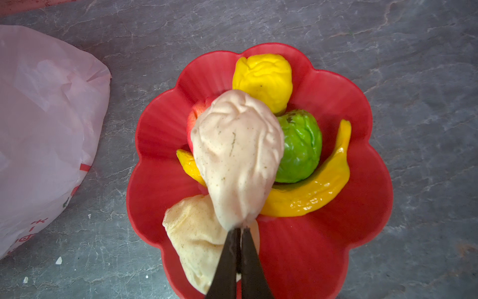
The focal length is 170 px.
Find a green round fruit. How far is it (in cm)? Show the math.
Pixel: (302, 135)
Opposite edges: (298, 181), (300, 110)
Apparent size = √((300 - 298)² + (181 - 110)²) = 71 px
Physical size ≈ 6.2 cm
Depth = focal length · physical size / apparent size = 170 · 6.2 / 71 = 14.8 cm
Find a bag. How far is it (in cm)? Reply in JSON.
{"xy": [53, 79], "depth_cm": 21.2}
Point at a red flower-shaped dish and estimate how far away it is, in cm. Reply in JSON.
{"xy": [306, 244], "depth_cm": 15.7}
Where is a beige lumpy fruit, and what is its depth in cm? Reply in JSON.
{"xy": [195, 231], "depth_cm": 12.5}
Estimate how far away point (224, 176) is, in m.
0.10
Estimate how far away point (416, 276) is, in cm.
16.1
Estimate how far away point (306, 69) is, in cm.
18.6
